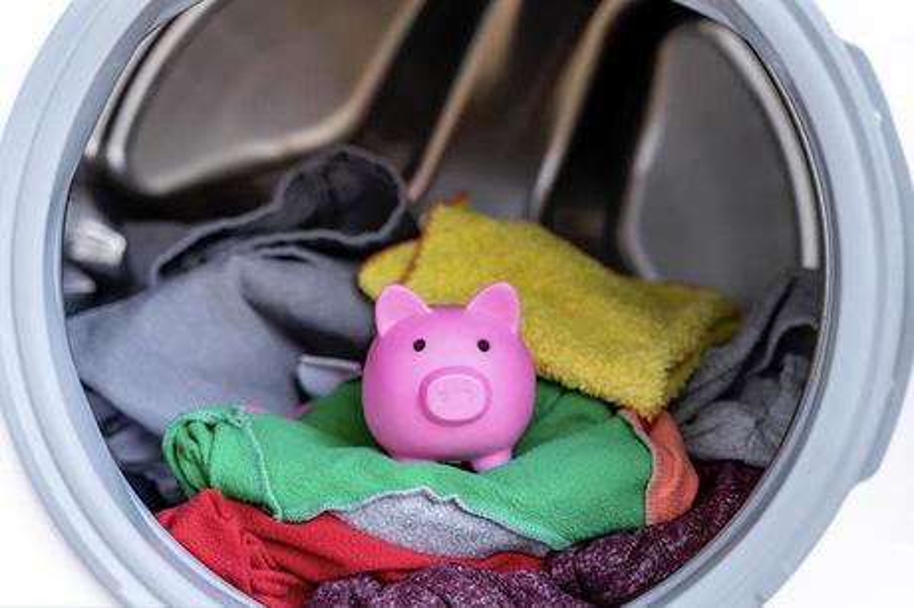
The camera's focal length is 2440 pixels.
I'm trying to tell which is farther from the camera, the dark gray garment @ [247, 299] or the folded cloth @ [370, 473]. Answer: the dark gray garment
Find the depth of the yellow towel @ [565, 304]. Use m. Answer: about 1.30 m
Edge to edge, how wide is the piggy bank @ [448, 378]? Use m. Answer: about 0.08 m
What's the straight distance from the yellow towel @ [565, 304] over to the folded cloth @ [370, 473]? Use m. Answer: about 0.20 m
